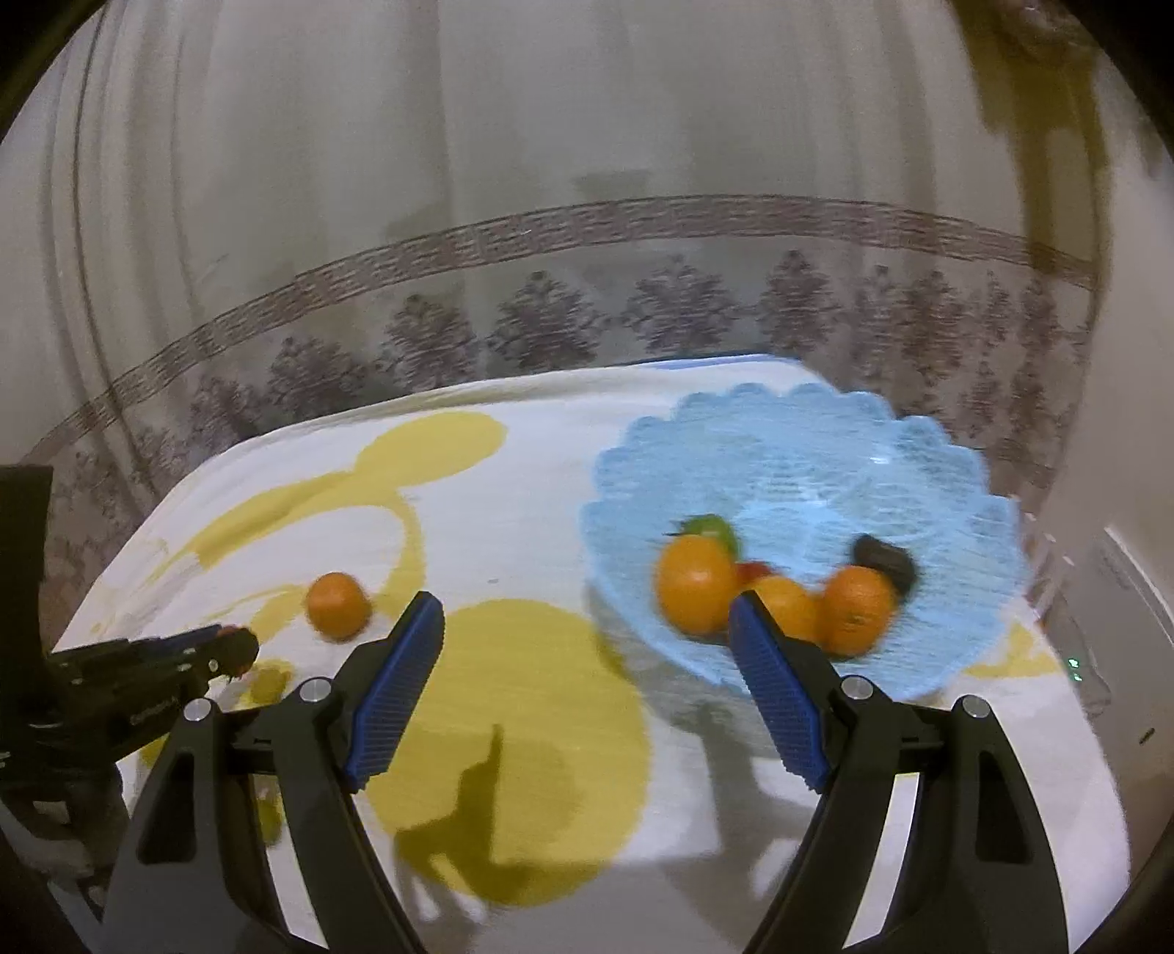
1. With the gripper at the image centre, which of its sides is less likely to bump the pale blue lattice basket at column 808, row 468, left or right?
left
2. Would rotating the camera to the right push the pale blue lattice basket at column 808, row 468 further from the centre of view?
no
